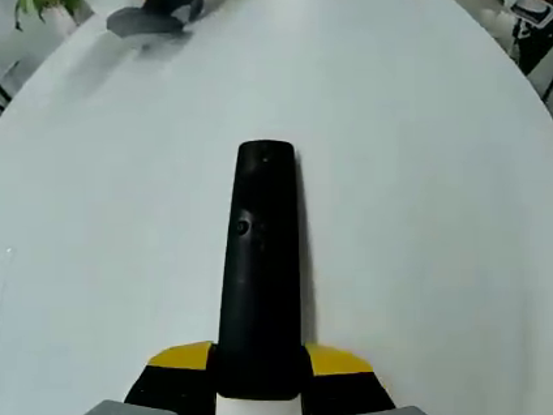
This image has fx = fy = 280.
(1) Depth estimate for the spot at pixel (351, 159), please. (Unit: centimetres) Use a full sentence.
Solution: The spot at pixel (351, 159) lies at roughly 17.7 cm from the camera.
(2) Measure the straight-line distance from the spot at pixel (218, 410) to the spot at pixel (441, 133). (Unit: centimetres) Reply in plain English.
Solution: Straight-line distance, the spot at pixel (218, 410) to the spot at pixel (441, 133): 23.1 cm.
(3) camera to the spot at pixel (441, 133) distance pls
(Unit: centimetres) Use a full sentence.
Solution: The spot at pixel (441, 133) appears at a camera distance of 17.4 cm.
